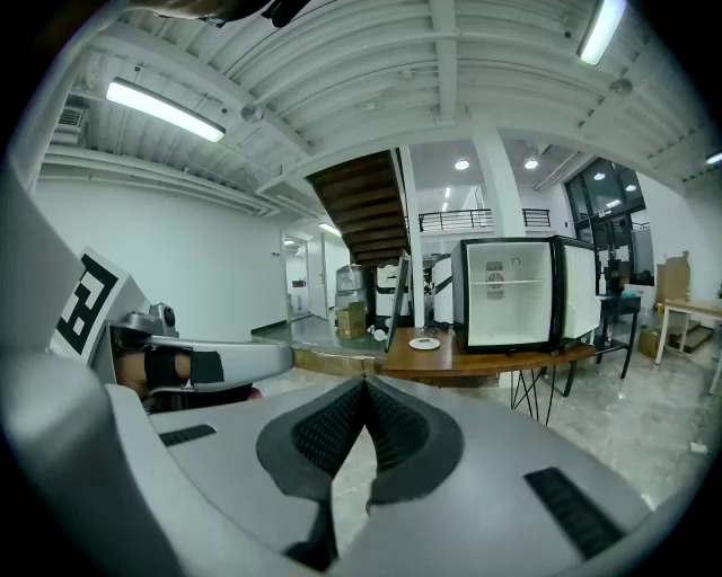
Tell me the distance from the viewpoint to the surface at <359, 283>.
Answer:
It's roughly 15.2 ft from the lens.
For this image, determine the depth of the surface at <375, 224>.
Answer:
The camera is 16.6 ft from the surface at <375, 224>.
So how far away from us is the surface at <449, 274> in this picture?
Answer:
Maybe 8.9 ft.
